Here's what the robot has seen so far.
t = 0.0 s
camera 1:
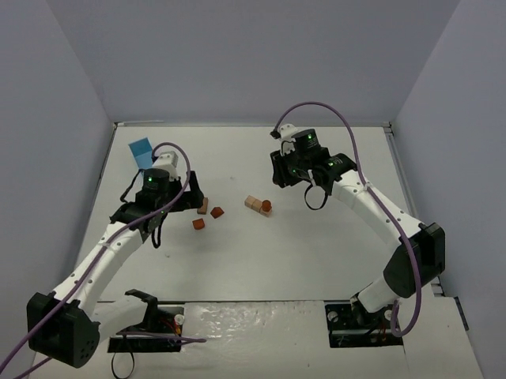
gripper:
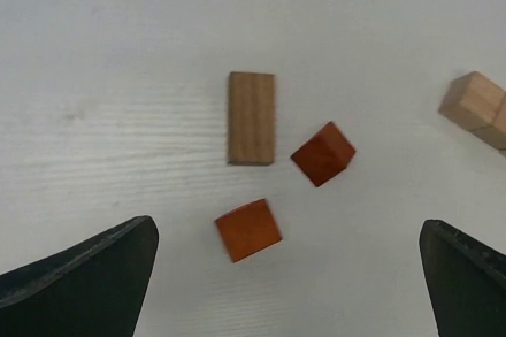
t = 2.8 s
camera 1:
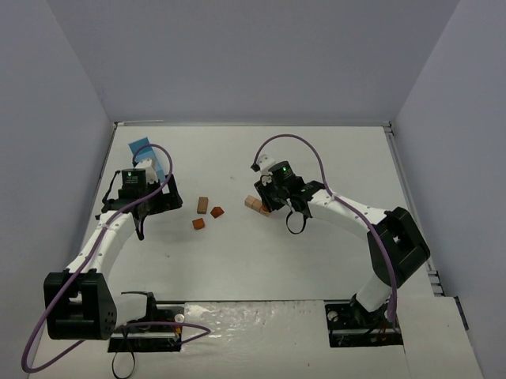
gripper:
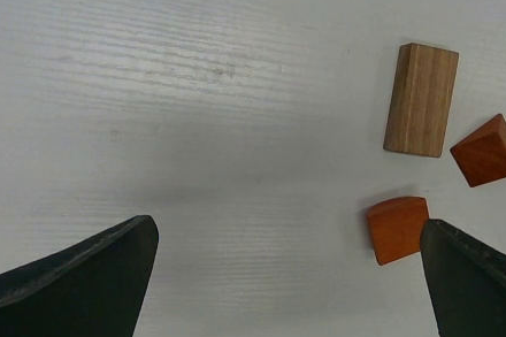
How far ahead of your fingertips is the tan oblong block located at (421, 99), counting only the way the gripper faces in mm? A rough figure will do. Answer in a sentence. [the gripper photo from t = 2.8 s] The approach depth from the fingertips to the tan oblong block located at (421, 99) is about 105 millimetres.
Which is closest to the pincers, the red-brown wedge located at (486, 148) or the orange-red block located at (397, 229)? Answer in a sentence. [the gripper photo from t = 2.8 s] Among the red-brown wedge located at (486, 148) and the orange-red block located at (397, 229), the end effector's fingertips are closer to the orange-red block.
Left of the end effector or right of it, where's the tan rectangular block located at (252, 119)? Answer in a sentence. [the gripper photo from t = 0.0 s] Relative to the gripper, the tan rectangular block located at (252, 119) is on the left.
